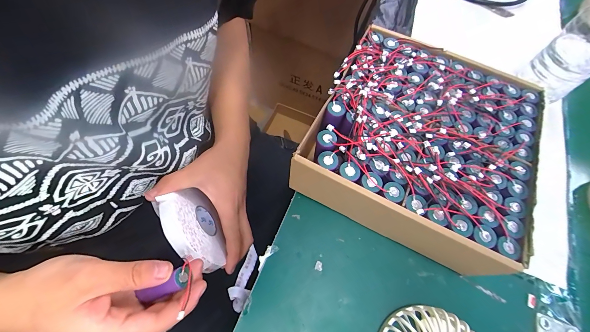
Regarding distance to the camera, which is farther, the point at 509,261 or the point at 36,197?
the point at 36,197

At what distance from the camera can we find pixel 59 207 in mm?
240

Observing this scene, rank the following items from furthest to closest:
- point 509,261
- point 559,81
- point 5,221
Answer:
point 559,81 > point 5,221 > point 509,261

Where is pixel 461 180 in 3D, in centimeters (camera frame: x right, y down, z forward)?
(13.5, 1.2, 21.7)

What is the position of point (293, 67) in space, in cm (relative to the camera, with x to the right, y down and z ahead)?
(-0.4, -34.8, 94.2)

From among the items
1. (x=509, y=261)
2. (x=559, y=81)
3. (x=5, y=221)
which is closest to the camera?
(x=509, y=261)

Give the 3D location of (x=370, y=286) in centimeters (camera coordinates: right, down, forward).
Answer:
(7.1, 11.4, 25.2)

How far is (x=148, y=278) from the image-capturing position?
0.724 feet

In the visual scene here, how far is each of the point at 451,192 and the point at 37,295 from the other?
0.317 metres

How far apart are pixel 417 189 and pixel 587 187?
0.240m

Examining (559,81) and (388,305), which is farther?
(559,81)

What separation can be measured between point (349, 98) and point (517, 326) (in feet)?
0.825

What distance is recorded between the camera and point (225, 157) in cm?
34.5

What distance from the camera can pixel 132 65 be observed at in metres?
0.223

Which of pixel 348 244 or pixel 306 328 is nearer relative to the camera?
pixel 306 328

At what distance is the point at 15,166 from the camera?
19.9 cm

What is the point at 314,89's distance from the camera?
988 millimetres

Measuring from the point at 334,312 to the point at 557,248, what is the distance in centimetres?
23.0

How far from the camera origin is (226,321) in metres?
0.442

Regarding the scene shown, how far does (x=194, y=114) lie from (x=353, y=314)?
0.296 metres

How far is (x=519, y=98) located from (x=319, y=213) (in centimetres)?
22.5

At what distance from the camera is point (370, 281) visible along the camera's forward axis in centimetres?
25.4

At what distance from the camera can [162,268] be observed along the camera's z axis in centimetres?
22.8
